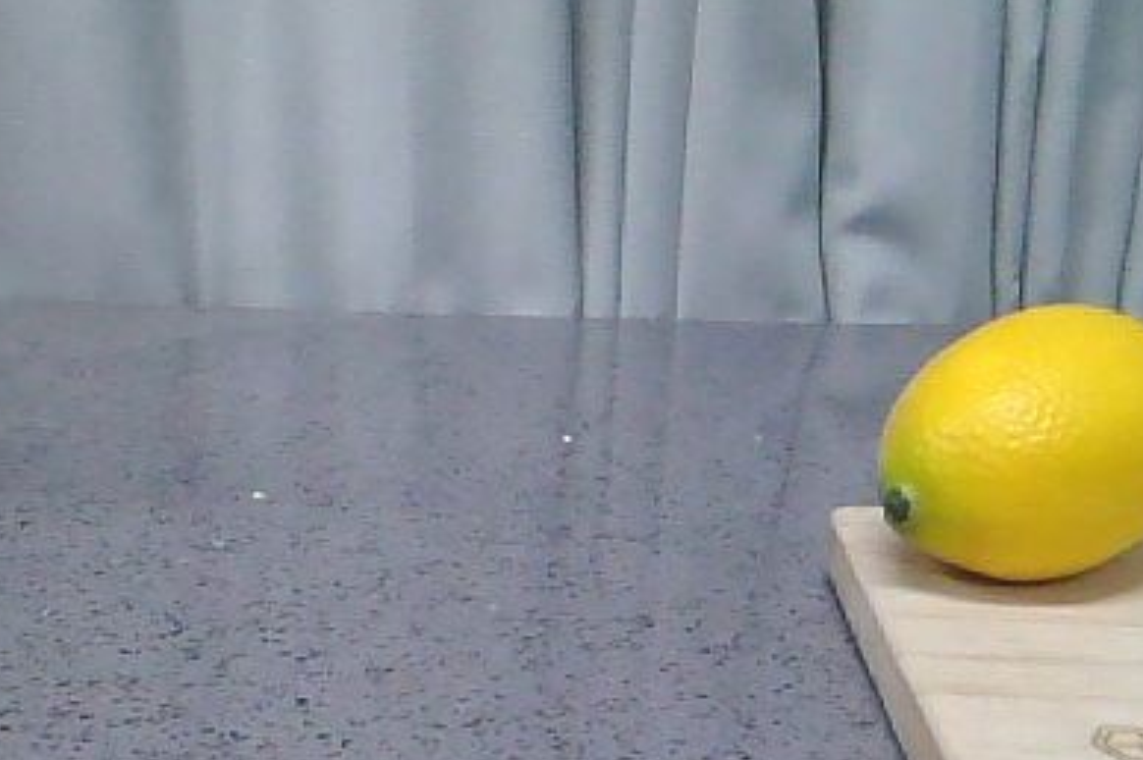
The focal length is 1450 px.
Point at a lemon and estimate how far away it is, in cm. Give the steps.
Pixel: (1044, 443)
Endpoints: (1044, 307), (1044, 581)
Span in the image = 581 - 307 = 274 px
Physical span: about 6.8 cm
Depth = focal length * physical span / span in the image = 1450 * 6.8 / 274 = 36.0 cm
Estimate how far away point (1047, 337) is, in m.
0.35
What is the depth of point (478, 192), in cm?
69.9
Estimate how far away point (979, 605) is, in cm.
35.6
